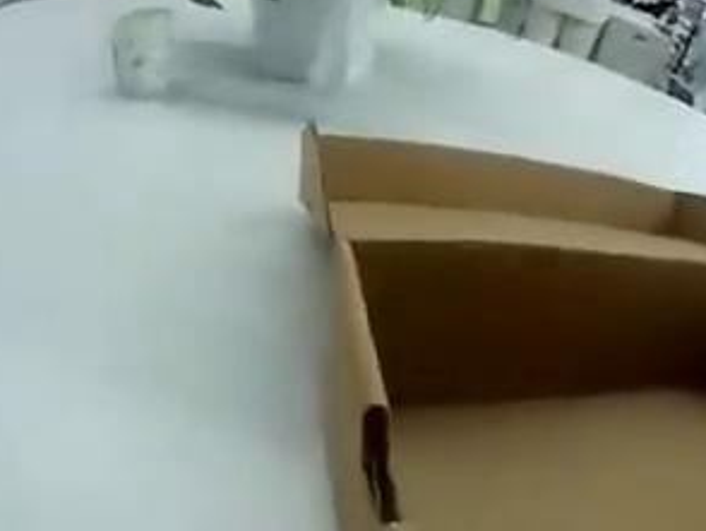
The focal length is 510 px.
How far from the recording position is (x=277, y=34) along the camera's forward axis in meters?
0.492

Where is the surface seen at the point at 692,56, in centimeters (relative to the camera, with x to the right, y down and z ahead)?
(197.2, -138.4, 240.0)

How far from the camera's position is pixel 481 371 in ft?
0.667

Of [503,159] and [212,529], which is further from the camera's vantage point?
[503,159]

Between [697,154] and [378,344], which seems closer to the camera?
[378,344]

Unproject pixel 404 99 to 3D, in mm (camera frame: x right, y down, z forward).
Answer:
(51, -174, 511)

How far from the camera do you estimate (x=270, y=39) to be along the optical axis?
0.498m

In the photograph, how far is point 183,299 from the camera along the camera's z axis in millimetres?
254

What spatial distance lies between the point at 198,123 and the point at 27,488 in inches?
13.11

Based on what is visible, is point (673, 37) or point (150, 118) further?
point (673, 37)

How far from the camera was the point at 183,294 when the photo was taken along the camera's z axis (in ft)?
0.842

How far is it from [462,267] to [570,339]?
0.227 feet

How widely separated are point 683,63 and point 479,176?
3.122 meters

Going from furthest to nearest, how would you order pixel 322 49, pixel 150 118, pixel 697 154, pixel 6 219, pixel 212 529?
pixel 697 154 > pixel 322 49 > pixel 150 118 > pixel 6 219 > pixel 212 529

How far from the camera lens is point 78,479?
0.170 metres

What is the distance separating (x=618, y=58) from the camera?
2.618m

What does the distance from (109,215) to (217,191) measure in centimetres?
7.5

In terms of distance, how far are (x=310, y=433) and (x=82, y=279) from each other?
0.525 feet

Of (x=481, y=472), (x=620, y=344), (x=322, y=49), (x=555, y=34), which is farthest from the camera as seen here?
(x=555, y=34)

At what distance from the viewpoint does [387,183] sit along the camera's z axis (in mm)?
309

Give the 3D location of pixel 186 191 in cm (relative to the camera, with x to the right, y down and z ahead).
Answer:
(-11.3, -5.4, 33.4)

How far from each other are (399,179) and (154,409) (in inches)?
7.61

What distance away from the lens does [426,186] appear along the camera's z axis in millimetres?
313
